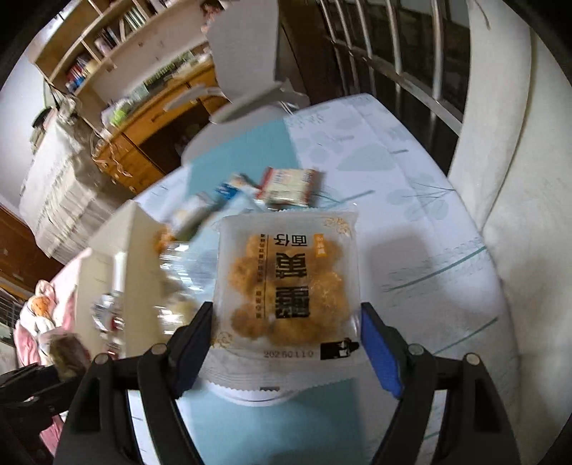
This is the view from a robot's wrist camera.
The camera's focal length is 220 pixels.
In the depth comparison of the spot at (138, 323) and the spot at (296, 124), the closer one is the spot at (138, 323).
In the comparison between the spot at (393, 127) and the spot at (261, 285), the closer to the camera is the spot at (261, 285).
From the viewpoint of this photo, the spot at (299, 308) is 10.2 cm away.
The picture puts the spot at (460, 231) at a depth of 20.6 cm.
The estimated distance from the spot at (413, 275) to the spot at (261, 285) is 18.2 cm.
